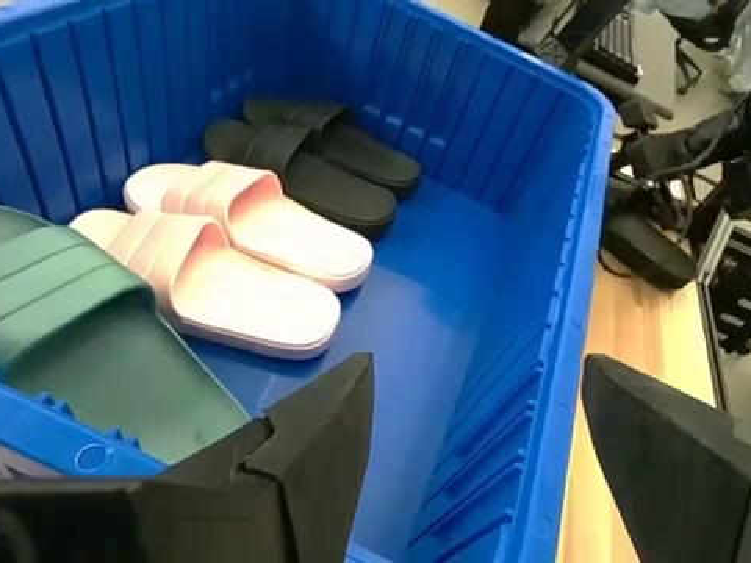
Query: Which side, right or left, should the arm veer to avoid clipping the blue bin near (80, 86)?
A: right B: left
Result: A
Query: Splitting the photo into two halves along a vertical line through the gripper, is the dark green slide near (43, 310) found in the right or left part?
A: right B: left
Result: B
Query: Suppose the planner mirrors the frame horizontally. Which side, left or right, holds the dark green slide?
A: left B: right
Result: B
